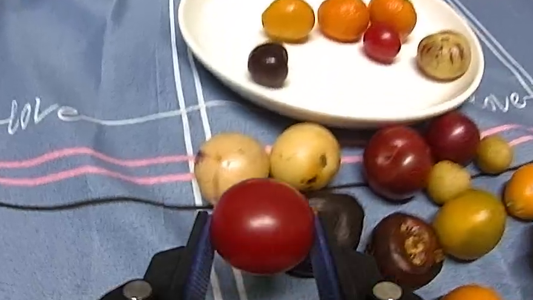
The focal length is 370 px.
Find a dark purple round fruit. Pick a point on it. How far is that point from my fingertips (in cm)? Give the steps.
Where the fingertips would meet: at (259, 222), depth ≈ 13.1 cm
Dark purple round fruit: at (268, 63), depth ≈ 24.4 cm
Ahead = object depth - fingertip depth = 24.4 - 13.1 = 11.3 cm
Right of the fingertips ≈ 0.6 cm
Down from the fingertips ≈ -7.5 cm
Distance = sqrt(ahead^2 + right^2 + down^2) = sqrt(11.3^2 + 0.6^2 + (-7.5)^2) = 13.6 cm
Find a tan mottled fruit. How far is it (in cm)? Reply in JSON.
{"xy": [444, 55], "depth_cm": 25.4}
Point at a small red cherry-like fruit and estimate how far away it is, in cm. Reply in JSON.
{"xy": [381, 43], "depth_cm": 27.6}
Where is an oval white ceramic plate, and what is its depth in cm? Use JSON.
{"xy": [212, 8], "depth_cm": 31.3}
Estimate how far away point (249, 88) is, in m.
0.21
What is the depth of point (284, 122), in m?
0.24
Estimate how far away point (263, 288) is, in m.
0.17
